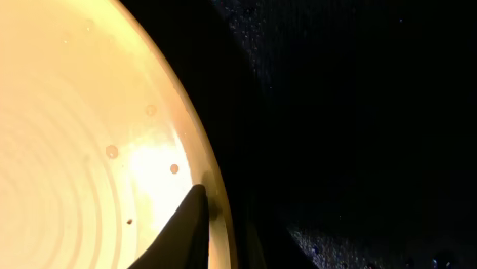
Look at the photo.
1. Give the up/down error between the gripper's forward axis and the yellow plate at pixel column 34, row 70, measured in the wrist camera view. A rough figure will do. Reply in plain English.
In the eye-in-hand camera, the up/down gap between the gripper's aim and the yellow plate at pixel column 34, row 70 is 3 cm up.
